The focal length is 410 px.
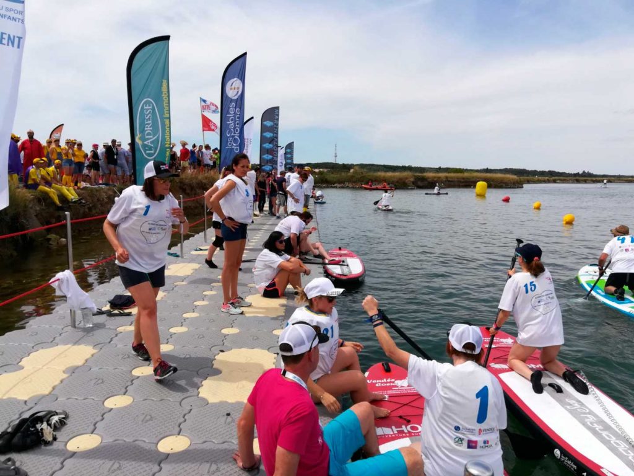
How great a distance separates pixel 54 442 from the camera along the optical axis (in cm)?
293

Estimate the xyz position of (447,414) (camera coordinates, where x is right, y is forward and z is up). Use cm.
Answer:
(82, 254, -110)

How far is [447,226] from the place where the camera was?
2412cm

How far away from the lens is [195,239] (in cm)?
1179

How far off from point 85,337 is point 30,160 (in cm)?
1077

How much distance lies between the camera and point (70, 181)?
14.9 meters

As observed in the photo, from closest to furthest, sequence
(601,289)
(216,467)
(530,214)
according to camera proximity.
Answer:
(216,467) < (601,289) < (530,214)

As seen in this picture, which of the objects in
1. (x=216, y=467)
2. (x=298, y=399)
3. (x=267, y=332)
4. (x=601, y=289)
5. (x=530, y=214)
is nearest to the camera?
(x=298, y=399)

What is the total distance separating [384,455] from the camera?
2578mm

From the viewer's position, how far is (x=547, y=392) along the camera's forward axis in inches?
175

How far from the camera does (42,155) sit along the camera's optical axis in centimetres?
1294

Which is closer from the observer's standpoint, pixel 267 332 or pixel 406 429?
pixel 406 429

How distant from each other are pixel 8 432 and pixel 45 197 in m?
11.9

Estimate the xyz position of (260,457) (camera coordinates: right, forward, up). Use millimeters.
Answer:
(-409, 2930, -1584)

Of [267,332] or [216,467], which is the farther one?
[267,332]

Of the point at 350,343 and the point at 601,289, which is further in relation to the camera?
the point at 601,289

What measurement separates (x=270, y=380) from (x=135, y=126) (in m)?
4.04

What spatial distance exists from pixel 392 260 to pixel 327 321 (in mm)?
10814

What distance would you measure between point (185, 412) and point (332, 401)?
1236 millimetres

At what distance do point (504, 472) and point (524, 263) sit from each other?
2.45m

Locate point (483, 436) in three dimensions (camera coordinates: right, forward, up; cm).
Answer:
(102, 249, -122)

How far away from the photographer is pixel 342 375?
11.9ft

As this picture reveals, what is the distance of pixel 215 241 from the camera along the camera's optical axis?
833 centimetres
